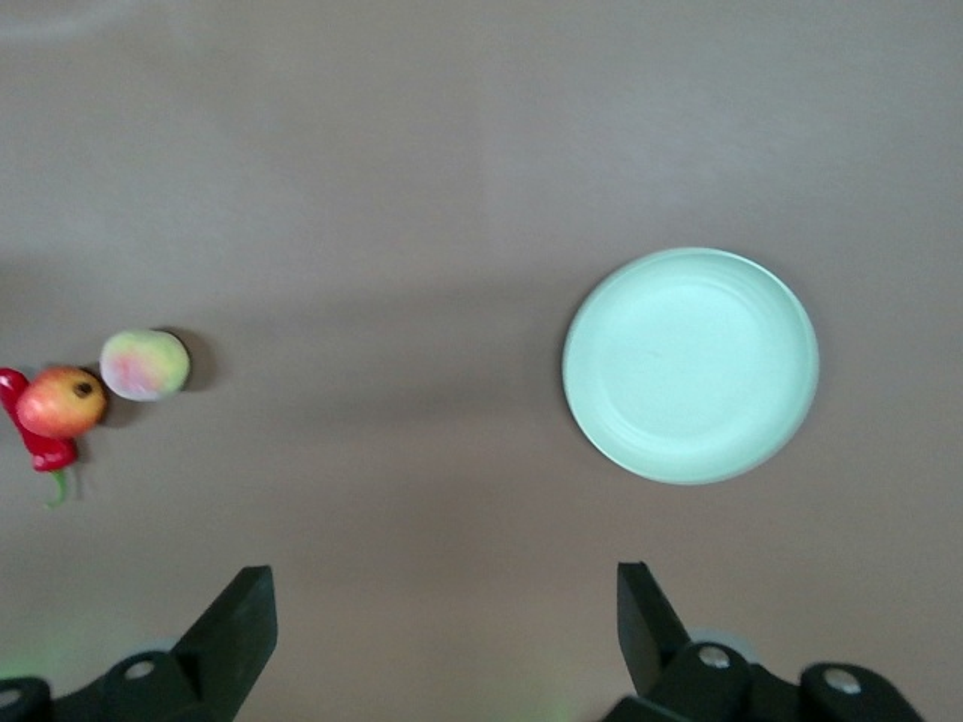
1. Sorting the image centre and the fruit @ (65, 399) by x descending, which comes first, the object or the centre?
The centre.
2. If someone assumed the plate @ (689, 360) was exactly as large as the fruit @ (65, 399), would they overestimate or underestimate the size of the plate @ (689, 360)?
Underestimate.
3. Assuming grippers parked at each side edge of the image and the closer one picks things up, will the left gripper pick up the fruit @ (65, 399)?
Yes.
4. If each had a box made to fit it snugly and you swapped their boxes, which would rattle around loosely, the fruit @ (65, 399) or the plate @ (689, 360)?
The fruit.
